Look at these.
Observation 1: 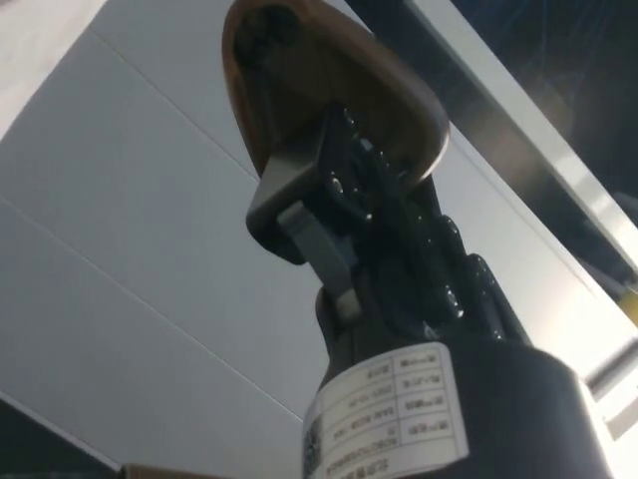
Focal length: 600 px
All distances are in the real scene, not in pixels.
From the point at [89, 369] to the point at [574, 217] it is 7.4 feet.
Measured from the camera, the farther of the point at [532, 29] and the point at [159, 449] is the point at [532, 29].
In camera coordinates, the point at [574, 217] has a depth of 9.5 feet.
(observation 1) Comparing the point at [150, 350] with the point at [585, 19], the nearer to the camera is the point at [150, 350].
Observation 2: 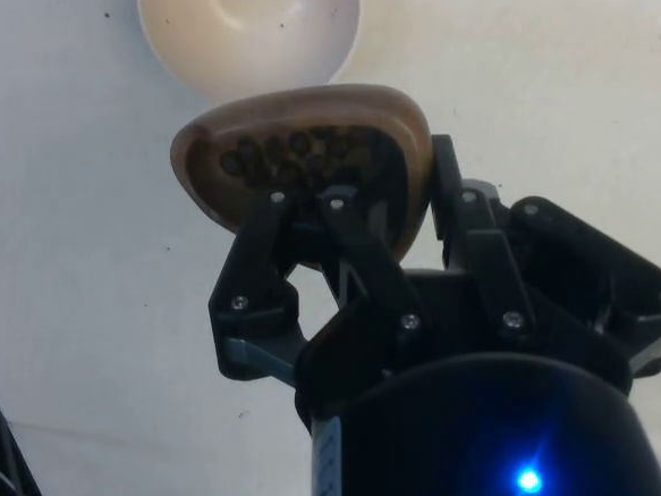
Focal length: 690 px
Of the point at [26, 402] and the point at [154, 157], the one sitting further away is the point at [26, 402].
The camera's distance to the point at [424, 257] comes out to 1.8 feet.
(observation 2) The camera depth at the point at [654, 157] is 1.6 feet.
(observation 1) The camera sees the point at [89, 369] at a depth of 5.2 feet.
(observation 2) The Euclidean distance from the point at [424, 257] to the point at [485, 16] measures 0.6 feet.
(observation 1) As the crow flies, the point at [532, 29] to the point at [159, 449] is 7.5 feet.
